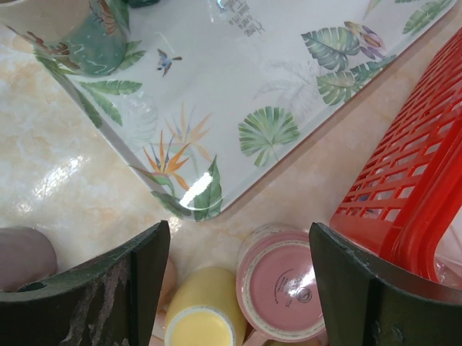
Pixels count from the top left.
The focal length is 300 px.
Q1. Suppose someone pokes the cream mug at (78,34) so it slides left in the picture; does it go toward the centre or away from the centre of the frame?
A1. away from the centre

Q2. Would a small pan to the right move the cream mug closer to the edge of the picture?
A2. yes

